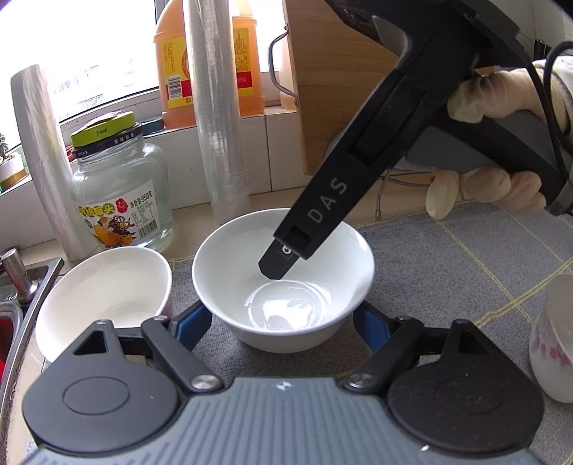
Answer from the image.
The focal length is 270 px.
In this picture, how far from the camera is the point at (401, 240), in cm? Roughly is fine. That's 26 cm.
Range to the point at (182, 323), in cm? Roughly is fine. It's roughly 11 cm from the lens.
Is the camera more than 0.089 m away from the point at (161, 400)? nope
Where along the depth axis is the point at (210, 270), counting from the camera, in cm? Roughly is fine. The camera is 17 cm from the point at (210, 270).
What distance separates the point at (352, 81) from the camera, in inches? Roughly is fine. I'd estimate 10 in.
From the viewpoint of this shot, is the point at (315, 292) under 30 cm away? yep
